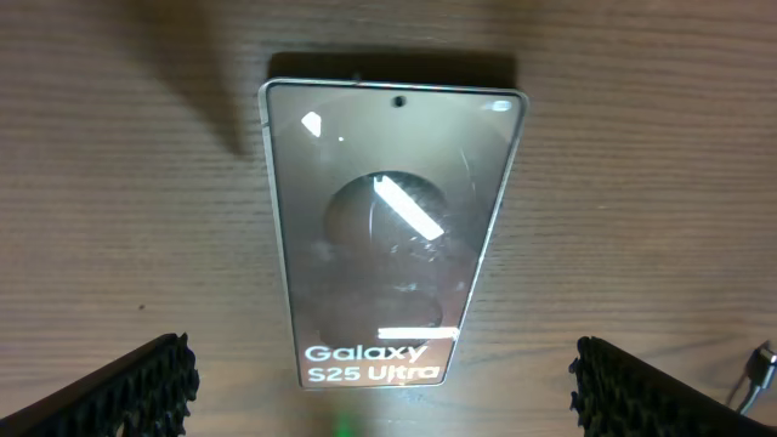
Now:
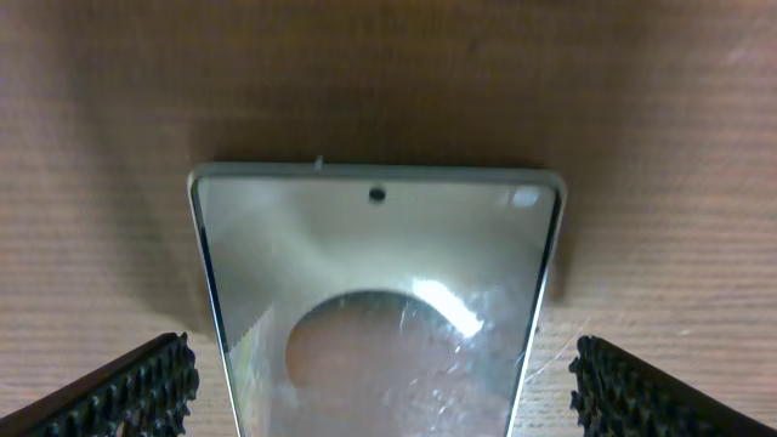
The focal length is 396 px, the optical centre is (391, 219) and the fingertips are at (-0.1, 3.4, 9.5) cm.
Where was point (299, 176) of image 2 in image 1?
[343, 87]
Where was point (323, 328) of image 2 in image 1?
[352, 199]
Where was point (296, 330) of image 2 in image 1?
[333, 201]
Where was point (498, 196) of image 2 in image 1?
[483, 104]
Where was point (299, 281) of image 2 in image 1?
[338, 164]
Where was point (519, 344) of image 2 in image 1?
[487, 212]
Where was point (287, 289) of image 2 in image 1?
[328, 170]
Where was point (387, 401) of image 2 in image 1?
[394, 253]
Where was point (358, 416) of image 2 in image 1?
[371, 265]
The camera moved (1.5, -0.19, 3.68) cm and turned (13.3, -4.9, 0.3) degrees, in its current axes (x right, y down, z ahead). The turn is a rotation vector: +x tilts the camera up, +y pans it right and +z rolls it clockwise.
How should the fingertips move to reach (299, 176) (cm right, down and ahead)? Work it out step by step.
In image 1: (343, 87)
Lens distortion: small
Corrected for the turn = (343, 87) rotated by (-13.3, 4.9, -0.3) degrees = (378, 184)
Disparity in x = 378 - 299 = 79 px
Pixels from centre = 378 - 391 = -13 px
Depth = (focal length * move right - pixels from centre * move ahead) / disparity = (396 * 1.5 - (-13) * 3.68) / 79 = (594 - (-47.84)) / 79 = 641.84 / 79 = 8.1 cm
Right of the camera = (x - centre x) * depth / focal length = (299 - 391) * 8.1 / 396 = -1.9 cm
Down from the camera = (y - centre y) * depth / focal length = (176 - 219) * 8.1 / 396 = -0.9 cm
Offset = (right, down, depth) - fingertips = (-1.9, -0.9, 8.1) - (-0.1, 3.4, 9.5) = (-1.8, -4.3, -1.4) cm
Would the fingertips close on that exact spot? no
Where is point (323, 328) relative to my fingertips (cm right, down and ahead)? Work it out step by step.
In image 1: (352, 199)
Lens distortion: small
Corrected for the turn = (352, 199) rotated by (-13.3, 4.9, -0.3) degrees = (386, 292)
Disparity in x = 386 - 323 = 63 px
Pixels from centre = 386 - 391 = -5 px
Depth = (focal length * move right - pixels from centre * move ahead) / disparity = (396 * 1.5 - (-5) * 3.68) / 63 = (594 - (-18.4)) / 63 = 612.4 / 63 = 9.7 cm
Right of the camera = (x - centre x) * depth / focal length = (323 - 391) * 9.7 / 396 = -1.7 cm
Down from the camera = (y - centre y) * depth / focal length = (328 - 219) * 9.7 / 396 = 2.7 cm
Offset = (right, down, depth) - fingertips = (-1.7, 2.7, 9.7) - (-0.1, 3.4, 9.5) = (-1.6, -0.7, 0.2) cm
Would the fingertips close on that exact spot? yes
